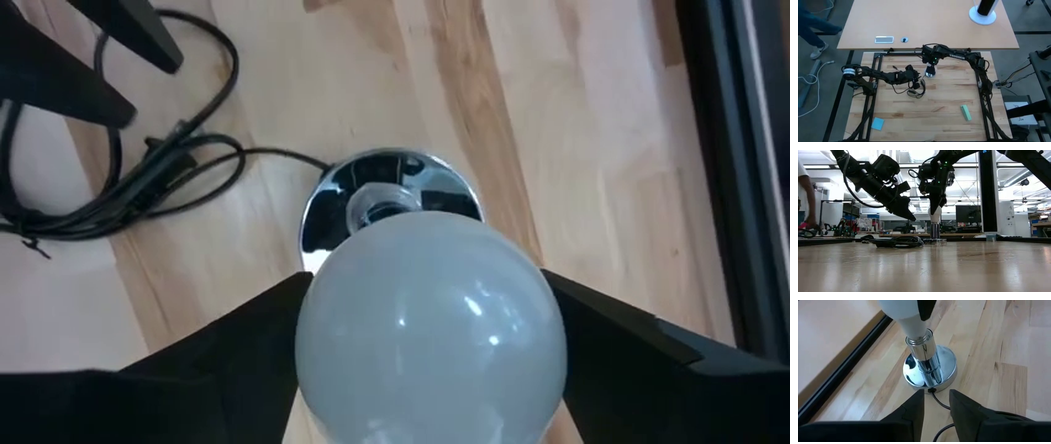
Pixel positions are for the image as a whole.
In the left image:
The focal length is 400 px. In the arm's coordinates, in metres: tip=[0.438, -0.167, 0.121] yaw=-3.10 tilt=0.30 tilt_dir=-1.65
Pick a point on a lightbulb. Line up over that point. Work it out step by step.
Lightbulb: pixel (431, 323)
Spot straight below the gripper: (432, 288)
Error right in the image ≈ -0.005 m
Error up in the image ≈ 0.002 m
Image right, in the arm's axes = (cos(yaw), sin(yaw)) = (cos(-3.10), sin(-3.10)) = (-0.999, -0.042)
Image up, in the arm's axes = (-sin(yaw), cos(yaw)) = (0.042, -0.999)
Move = error right × image right + error up × image up = -0.005 × (-0.999, -0.042) + 0.002 × (0.042, -0.999) = (0.005, -0.002) m
New position = tip + move = (0.438, -0.167) + (0.005, -0.002) = (0.443, -0.169) m
Distance to move = √(0.005² + (-0.002)²) = 0.005 m
Already lined up (within 0.02 m)? 0.005 < 0.02, so yes
